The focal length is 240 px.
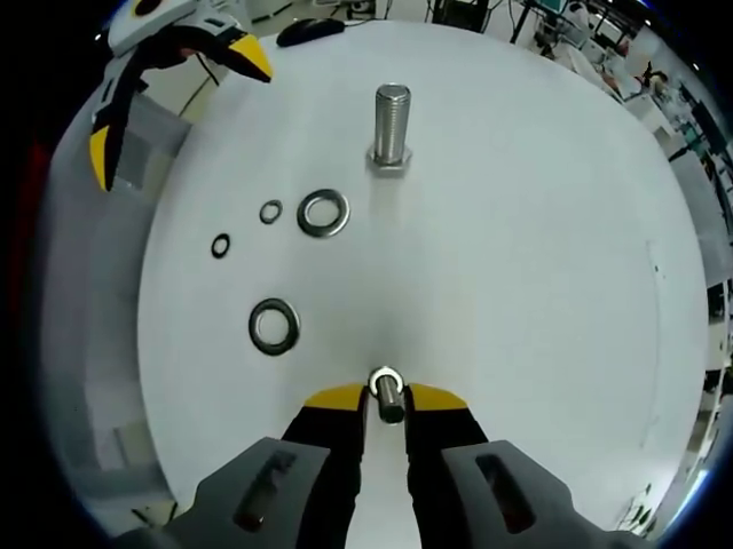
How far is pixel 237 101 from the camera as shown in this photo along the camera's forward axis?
195 millimetres

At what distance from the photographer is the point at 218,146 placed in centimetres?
17.7

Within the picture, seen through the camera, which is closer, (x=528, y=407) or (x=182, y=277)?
(x=528, y=407)

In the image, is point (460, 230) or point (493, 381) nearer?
point (493, 381)

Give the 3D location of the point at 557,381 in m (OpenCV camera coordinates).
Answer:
(0.135, 0.077, 0.130)

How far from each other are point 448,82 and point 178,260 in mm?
319

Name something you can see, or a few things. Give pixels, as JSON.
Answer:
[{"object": "small bolt", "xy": [391, 396]}]

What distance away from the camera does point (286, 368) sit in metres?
0.135

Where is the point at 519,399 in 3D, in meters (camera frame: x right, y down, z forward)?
(0.098, 0.083, 0.129)

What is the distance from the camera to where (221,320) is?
0.142 m

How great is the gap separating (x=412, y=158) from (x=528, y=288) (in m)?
0.128

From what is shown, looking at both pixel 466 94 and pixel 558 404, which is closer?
pixel 558 404

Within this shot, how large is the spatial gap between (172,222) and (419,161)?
222 millimetres

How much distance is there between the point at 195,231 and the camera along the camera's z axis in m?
0.157

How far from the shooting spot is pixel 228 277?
0.148 m

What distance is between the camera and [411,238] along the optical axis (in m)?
0.153

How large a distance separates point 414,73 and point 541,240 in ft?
0.729

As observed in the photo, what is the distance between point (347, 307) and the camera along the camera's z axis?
14.4 cm
